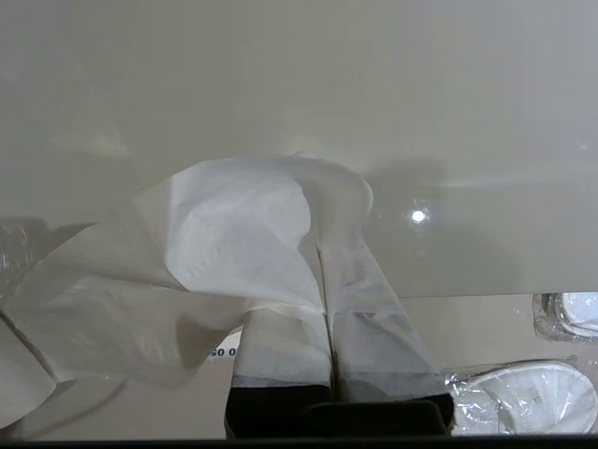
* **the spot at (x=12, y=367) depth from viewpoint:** 33.1 centimeters.
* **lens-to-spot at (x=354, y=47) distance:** 26.8 centimeters.
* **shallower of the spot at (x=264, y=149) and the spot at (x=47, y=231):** The spot at (x=47, y=231).
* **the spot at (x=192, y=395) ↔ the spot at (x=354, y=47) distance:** 37.8 centimeters.
